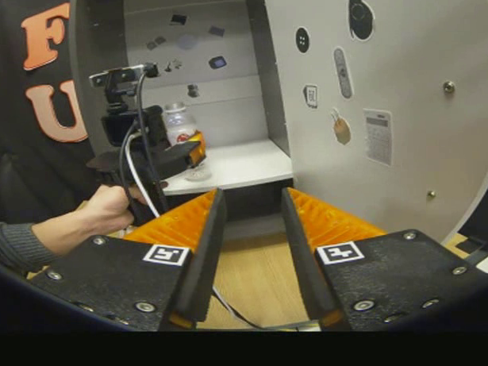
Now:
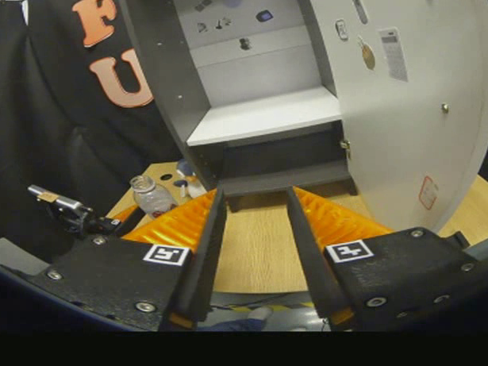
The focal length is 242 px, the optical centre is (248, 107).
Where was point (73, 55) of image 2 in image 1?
[11, 76]
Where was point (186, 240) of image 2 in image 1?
on the gripper
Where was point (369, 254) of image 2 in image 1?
on the gripper
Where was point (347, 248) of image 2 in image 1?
on the gripper
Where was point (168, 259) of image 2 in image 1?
on the gripper
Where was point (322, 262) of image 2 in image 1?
on the gripper
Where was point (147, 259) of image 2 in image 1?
on the gripper
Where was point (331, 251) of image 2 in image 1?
on the gripper
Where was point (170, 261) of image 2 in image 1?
on the gripper
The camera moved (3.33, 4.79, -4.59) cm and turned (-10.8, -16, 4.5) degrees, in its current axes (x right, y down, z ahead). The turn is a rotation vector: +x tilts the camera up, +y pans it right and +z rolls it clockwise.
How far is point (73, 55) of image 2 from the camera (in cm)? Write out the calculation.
Same point in image 1: (11, 76)
Lens distortion: too large to triangulate
Depth ≈ 71.7 cm
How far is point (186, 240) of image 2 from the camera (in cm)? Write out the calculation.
Same point in image 1: it moves with the camera, so can't triangulate
Depth ≈ 8.7 cm
